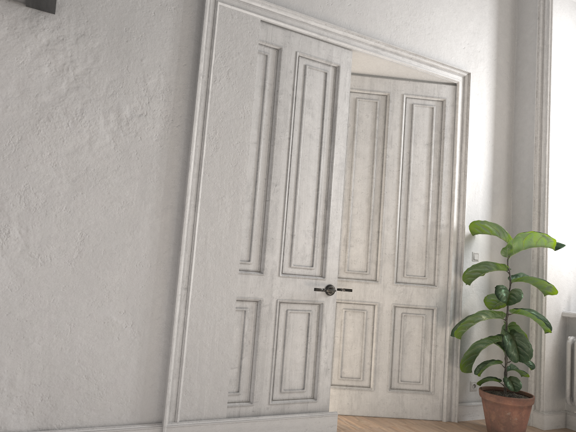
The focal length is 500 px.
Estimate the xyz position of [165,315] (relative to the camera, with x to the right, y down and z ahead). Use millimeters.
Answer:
(-746, 582, 3040)

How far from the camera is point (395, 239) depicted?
4.12 metres

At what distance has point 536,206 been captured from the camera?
426cm

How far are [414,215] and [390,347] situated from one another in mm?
1105

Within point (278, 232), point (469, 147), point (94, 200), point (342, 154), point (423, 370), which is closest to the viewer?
point (94, 200)

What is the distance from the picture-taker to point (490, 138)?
4.44 metres

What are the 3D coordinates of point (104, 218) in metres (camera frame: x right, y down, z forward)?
(-1.07, -0.01, 2.91)

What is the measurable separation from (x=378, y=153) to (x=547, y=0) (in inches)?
81.7

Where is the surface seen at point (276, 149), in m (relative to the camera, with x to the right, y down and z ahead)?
(-0.08, -0.49, 3.48)

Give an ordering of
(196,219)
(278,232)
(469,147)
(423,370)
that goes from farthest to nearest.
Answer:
(469,147) > (423,370) > (278,232) > (196,219)

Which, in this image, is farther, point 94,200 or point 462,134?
point 462,134

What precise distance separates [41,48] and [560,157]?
4.05 m

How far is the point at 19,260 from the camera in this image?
2700mm

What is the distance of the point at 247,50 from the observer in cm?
340

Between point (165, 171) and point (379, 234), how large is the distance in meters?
1.90

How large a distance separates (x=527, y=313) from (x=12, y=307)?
3.48m

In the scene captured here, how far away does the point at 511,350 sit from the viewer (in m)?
3.63

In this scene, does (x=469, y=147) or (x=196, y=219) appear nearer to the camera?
(x=196, y=219)

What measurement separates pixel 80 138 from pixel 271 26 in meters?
1.54

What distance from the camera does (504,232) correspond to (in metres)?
3.97

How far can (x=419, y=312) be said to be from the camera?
410 cm

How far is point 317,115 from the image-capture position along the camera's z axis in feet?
12.1
